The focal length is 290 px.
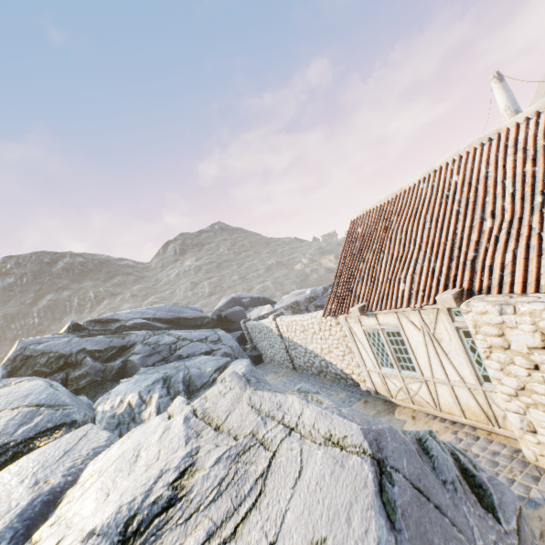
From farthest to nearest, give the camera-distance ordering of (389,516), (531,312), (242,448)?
1. (531,312)
2. (242,448)
3. (389,516)

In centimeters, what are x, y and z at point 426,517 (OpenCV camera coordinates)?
(119, 189, 223)

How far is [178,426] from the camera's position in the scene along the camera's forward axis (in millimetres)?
4214

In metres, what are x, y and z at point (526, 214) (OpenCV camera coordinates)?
(4.56, -1.03, 5.27)

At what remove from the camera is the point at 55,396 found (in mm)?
8727

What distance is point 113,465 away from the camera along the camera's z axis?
4085 mm

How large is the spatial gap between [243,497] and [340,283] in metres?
8.24

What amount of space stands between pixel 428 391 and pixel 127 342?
15.4 m

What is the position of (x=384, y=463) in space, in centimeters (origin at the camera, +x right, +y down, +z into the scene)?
(100, 171, 258)

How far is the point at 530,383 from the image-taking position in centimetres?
461

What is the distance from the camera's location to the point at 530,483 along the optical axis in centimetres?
479

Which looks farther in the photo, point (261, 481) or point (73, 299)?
point (73, 299)

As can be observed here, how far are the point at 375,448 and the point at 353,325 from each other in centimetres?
674

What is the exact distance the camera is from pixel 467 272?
582 cm

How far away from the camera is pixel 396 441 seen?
2874mm

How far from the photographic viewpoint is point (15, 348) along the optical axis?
15.3m

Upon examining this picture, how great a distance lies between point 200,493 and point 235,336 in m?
18.7

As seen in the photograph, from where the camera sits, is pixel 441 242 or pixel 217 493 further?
pixel 441 242

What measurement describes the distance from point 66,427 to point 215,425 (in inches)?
222

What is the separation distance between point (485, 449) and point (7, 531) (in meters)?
7.99

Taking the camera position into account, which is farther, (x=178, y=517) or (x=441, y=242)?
(x=441, y=242)

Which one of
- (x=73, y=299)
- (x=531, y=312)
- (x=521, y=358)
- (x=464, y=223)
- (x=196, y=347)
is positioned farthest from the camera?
(x=73, y=299)

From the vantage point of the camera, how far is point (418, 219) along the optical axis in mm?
8006
